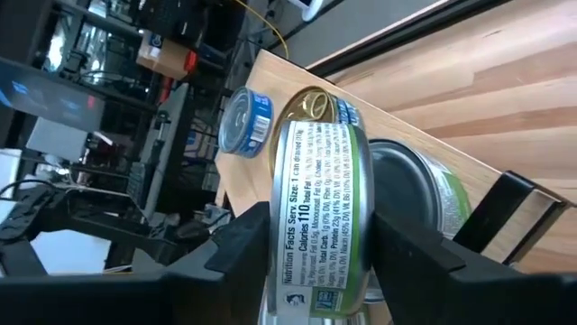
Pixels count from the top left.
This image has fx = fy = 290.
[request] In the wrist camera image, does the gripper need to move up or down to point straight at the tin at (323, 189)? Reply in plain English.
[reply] Direction: up.
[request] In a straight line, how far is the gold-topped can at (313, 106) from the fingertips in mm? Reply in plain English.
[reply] 137 millimetres.
